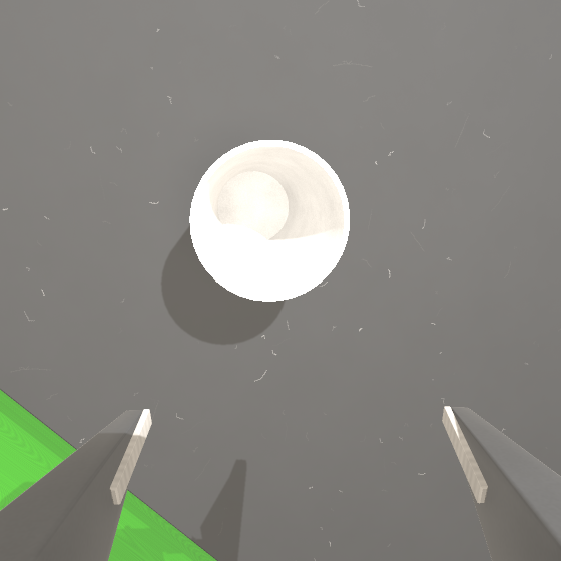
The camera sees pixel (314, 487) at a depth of 0.406 m.
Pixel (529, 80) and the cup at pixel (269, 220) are 0.218 m apart.
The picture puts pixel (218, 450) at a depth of 0.386 m.
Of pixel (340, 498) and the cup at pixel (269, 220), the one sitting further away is pixel (340, 498).
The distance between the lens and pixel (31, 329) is 0.345 m.
